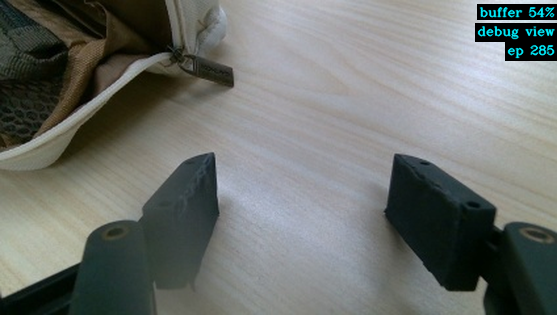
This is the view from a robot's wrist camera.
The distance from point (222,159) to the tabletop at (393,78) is 9.6cm.
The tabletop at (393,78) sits 14.7cm from the camera.
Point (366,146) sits 12.6cm from the camera.
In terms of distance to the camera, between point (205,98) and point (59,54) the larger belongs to point (205,98).
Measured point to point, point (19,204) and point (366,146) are 14.6cm apart.
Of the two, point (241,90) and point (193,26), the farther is point (241,90).
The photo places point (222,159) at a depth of 12.3cm.
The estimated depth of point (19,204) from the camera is 11.4cm.
